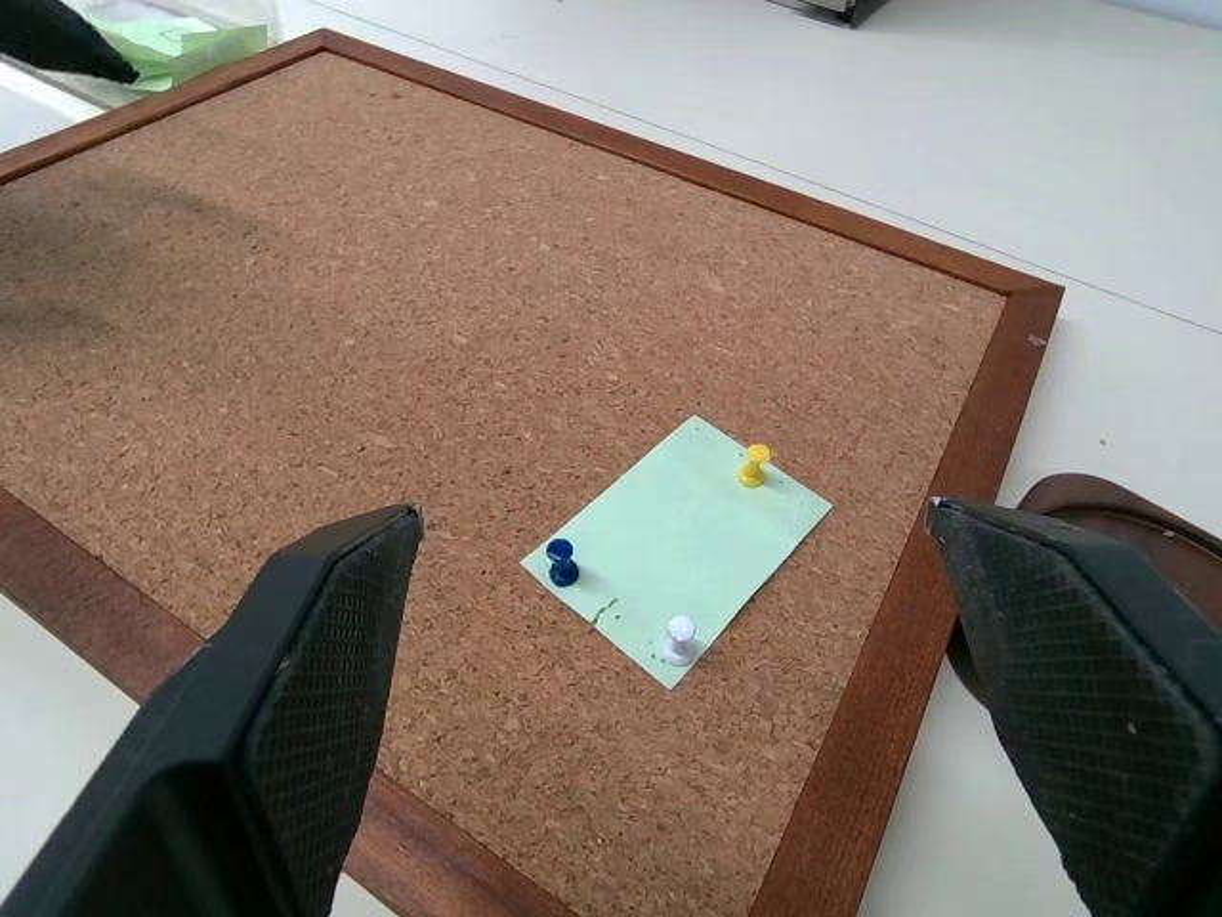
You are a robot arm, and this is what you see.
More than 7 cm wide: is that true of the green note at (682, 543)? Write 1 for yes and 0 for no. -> 0
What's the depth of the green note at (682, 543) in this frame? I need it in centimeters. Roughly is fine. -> 20 cm.
